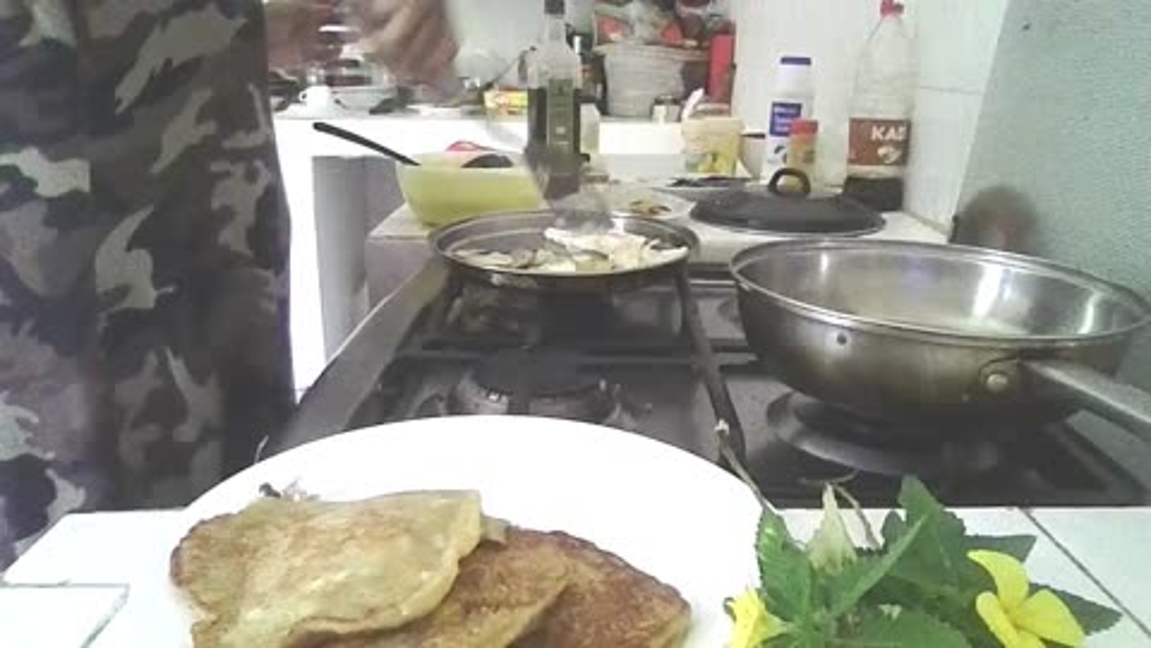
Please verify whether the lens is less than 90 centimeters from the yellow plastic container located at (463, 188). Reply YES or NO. NO
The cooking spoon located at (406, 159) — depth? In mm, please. 2134 millimeters
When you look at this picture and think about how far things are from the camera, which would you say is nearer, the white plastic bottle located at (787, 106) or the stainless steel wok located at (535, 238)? the stainless steel wok
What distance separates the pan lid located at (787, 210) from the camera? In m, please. 2.023 meters
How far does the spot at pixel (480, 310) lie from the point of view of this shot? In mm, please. 1721 millimeters
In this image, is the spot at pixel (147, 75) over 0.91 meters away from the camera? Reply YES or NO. YES
